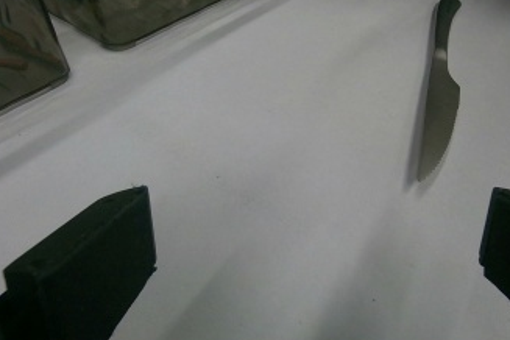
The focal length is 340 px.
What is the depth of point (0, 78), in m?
0.14
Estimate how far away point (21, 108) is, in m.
0.16
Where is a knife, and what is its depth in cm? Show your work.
Position in the image: (442, 103)
Endpoints: (427, 88), (459, 91)
Size in the image = √((459 - 427)² + (91 - 88)²) = 32 px
Actual size ≈ 1.9 cm
Depth = focal length · actual size / size in the image = 340 · 1.9 / 32 = 20.2 cm
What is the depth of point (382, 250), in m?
0.14
